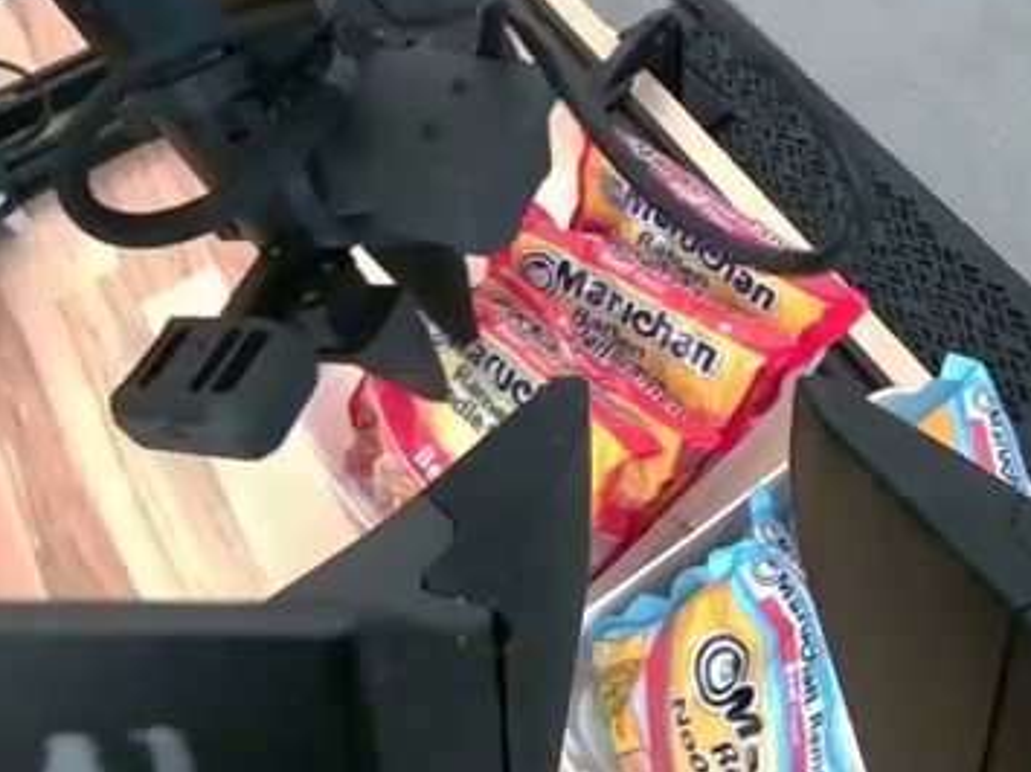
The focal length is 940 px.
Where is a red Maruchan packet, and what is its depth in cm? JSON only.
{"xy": [698, 355], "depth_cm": 38.0}
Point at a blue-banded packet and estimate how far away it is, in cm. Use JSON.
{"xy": [704, 697], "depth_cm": 27.9}
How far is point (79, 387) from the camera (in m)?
0.486
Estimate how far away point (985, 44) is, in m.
1.619
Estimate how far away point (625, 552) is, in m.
0.355
